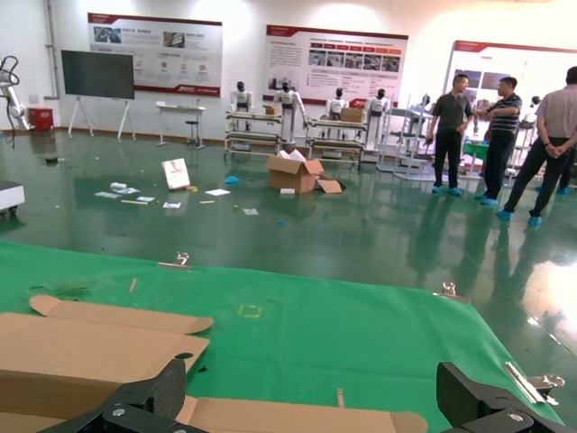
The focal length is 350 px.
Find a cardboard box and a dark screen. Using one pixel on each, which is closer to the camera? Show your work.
Cardboard box: at (291, 172), depth ≈ 428.5 cm
Dark screen: at (96, 74), depth ≈ 610.4 cm
Depths: 428.5 < 610.4
Answer: cardboard box
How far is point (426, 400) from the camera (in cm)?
46.3
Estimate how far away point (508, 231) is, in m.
3.44
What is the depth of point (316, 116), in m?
6.18
